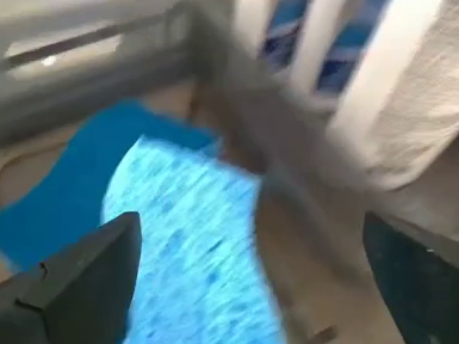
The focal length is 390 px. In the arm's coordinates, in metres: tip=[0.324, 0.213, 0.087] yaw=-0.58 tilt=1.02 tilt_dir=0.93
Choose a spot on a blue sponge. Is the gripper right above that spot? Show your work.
Blue sponge: pixel (186, 249)
Spot straight below the gripper: (225, 289)
Offset right in the image ≈ -0.016 m
Offset up in the image ≈ 0.016 m
Image right, in the arm's axes = (cos(yaw), sin(yaw)) = (cos(-0.58), sin(-0.58)) = (0.836, -0.548)
Image up, in the arm's axes = (-sin(yaw), cos(yaw)) = (0.548, 0.836)
Move = offset right × image right + offset up × image up = -0.016 × (0.836, -0.548) + 0.016 × (0.548, 0.836) = (-0.005, 0.022) m
New position = tip + move = (0.324, 0.213) + (-0.005, 0.022) = (0.319, 0.235) m
Length of the move = √((-0.005)² + 0.022²) = 0.023 m
Lined up (within 0.02 m)? 0.023 ≥ 0.02, so no
